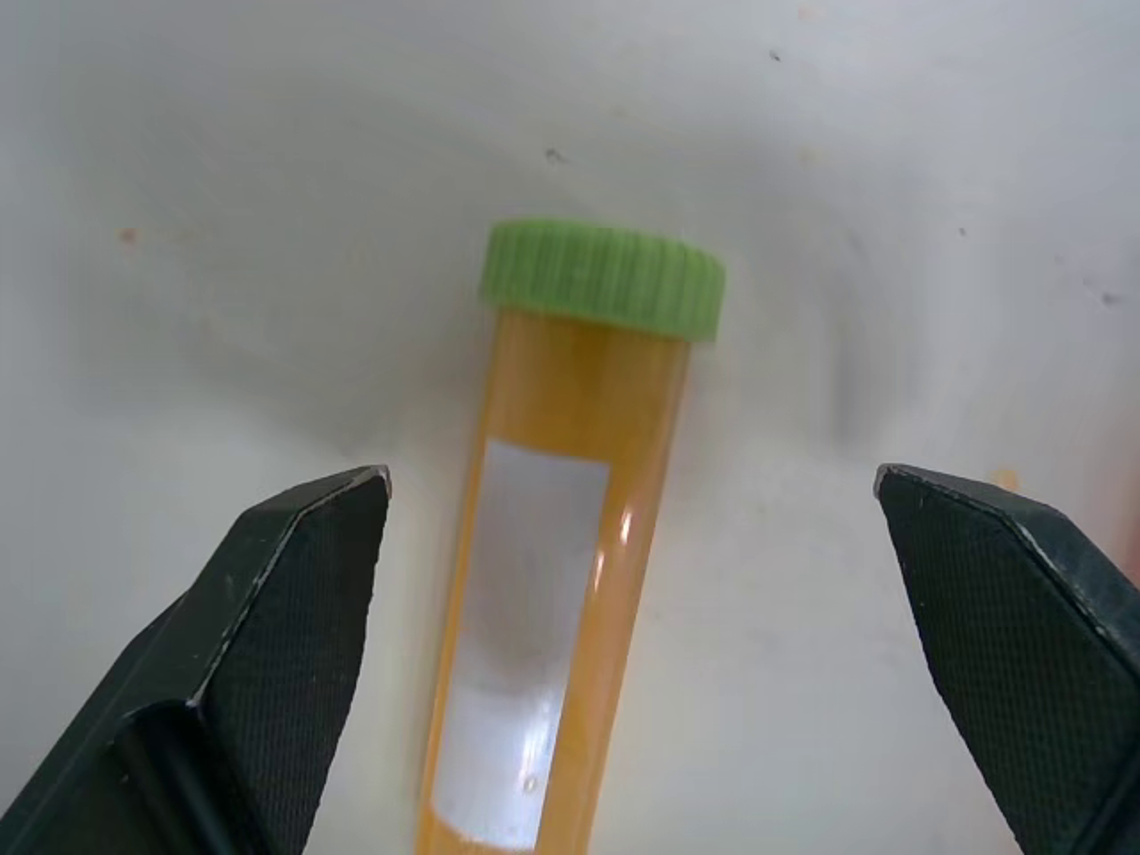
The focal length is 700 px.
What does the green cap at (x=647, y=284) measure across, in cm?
1.3cm

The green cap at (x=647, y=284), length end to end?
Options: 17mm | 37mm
37mm

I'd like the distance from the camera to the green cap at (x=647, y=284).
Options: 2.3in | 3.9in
3.9in

